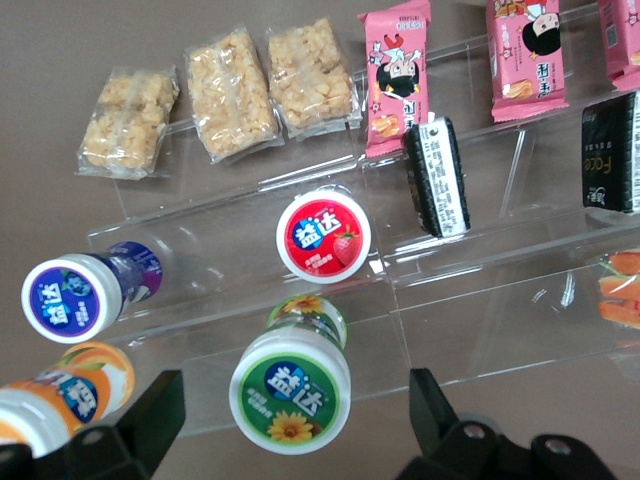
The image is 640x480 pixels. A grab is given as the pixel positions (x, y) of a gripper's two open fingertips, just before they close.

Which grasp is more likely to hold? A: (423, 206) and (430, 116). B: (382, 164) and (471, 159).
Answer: B

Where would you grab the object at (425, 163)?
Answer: [[394, 189], [469, 171]]

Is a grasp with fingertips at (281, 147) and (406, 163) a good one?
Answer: No

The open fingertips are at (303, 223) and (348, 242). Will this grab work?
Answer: No

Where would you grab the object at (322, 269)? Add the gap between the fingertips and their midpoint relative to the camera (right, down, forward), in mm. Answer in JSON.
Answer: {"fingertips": [[273, 207], [378, 258]], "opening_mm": 76, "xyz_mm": [1, -5, 250]}

